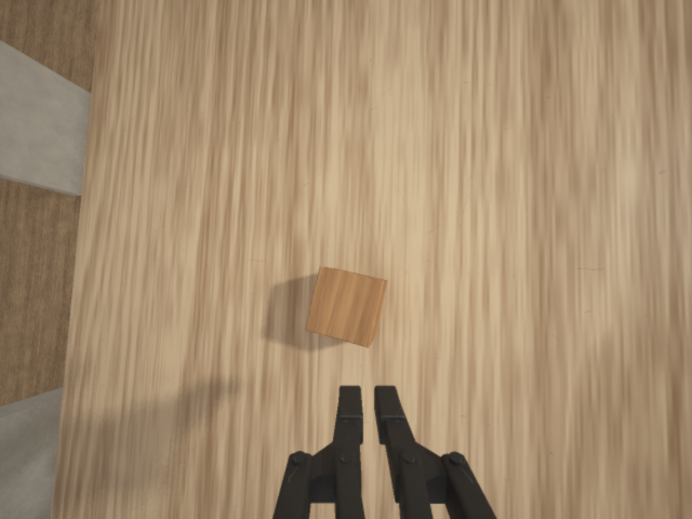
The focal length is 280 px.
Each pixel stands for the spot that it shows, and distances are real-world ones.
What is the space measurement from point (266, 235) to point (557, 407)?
289mm

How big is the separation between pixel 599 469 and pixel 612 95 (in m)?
0.292

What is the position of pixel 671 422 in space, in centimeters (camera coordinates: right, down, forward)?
(23.8, 11.9, 20.6)

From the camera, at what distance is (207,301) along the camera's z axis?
11.47 inches

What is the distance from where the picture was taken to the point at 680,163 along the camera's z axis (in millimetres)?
216

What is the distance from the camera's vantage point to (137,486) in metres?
0.293

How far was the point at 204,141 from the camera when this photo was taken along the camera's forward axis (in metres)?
0.305

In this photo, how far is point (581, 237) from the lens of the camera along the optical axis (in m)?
0.226

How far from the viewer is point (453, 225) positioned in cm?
24.7

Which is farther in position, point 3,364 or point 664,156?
point 3,364

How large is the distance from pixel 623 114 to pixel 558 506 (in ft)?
1.022

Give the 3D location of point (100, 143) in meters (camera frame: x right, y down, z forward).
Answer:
(-0.291, -0.138, 0.335)

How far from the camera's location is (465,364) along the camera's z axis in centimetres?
23.7

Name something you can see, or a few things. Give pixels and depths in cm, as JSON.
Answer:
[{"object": "block", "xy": [346, 306], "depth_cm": 21.0}]

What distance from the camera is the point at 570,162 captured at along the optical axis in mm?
232

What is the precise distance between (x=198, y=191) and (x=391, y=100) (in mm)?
218

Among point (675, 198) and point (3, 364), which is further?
point (3, 364)

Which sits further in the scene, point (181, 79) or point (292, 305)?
point (181, 79)
